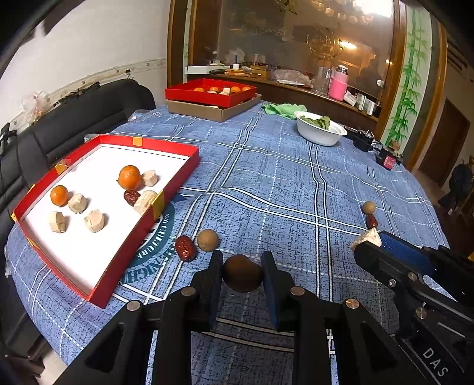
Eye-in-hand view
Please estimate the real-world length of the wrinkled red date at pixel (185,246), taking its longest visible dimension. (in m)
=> 0.027 m
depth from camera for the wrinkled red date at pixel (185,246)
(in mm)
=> 167 mm
